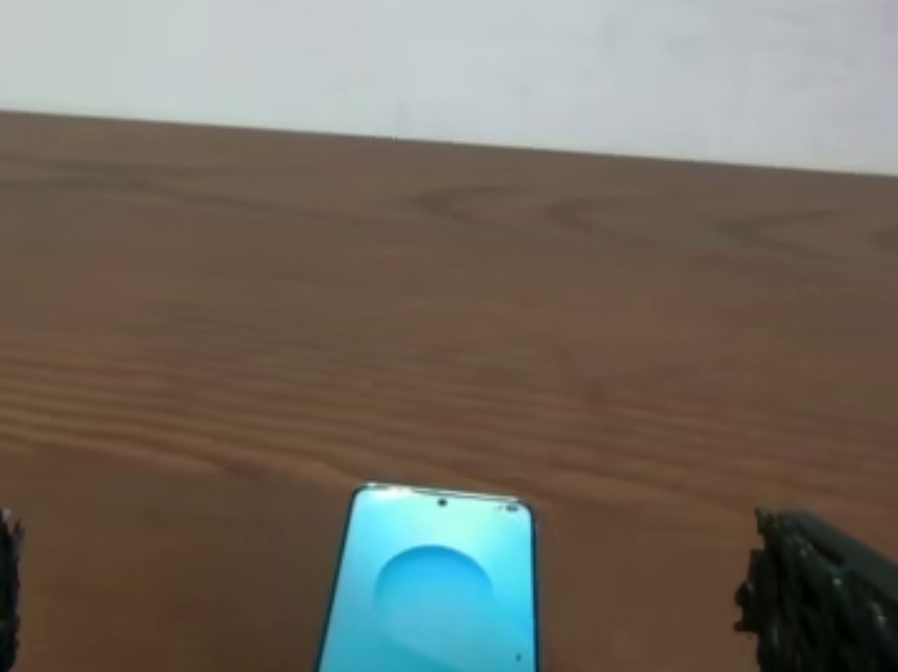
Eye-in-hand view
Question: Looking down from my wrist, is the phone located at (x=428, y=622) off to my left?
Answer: no

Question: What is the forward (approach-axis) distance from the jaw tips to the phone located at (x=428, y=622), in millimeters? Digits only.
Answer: 118

